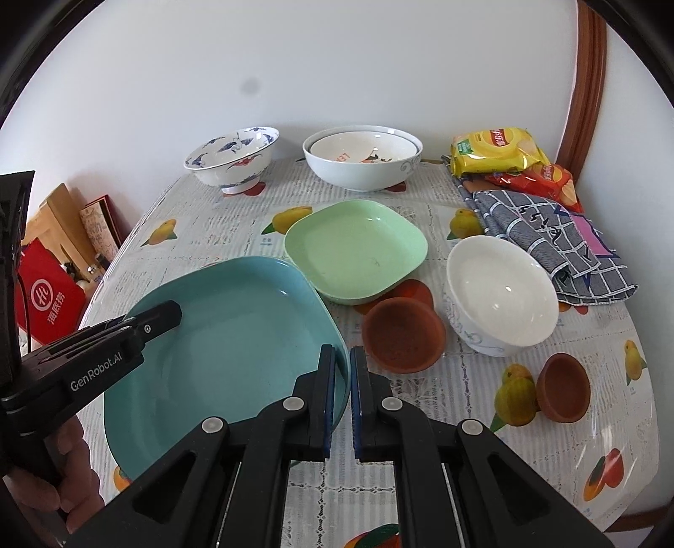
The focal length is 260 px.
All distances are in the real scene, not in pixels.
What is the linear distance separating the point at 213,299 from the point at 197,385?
0.061 meters

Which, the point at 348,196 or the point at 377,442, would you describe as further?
the point at 348,196

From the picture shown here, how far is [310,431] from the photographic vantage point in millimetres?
68

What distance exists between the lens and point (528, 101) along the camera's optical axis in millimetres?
347

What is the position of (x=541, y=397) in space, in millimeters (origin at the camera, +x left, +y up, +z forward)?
(-176, -97, 163)

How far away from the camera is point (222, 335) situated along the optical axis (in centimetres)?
15.6

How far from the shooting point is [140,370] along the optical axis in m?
0.125

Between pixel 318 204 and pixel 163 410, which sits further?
pixel 318 204

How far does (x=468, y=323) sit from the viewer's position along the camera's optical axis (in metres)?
0.182

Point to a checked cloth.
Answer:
(547, 240)

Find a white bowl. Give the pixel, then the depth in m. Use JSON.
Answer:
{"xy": [501, 295], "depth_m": 0.239}

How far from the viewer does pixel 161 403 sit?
0.408 feet

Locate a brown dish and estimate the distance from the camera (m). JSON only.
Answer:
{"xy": [402, 335], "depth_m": 0.230}

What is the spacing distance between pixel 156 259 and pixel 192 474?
1.268 feet

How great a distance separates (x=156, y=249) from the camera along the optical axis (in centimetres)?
33.8

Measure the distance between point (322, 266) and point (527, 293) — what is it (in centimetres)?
22.9

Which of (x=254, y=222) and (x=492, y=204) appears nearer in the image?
(x=492, y=204)

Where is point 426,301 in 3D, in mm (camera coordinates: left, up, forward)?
(-87, -14, 262)

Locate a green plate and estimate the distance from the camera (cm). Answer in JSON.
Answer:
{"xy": [358, 249], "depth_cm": 31.0}

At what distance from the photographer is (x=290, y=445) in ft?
0.207

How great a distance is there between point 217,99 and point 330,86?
236 millimetres
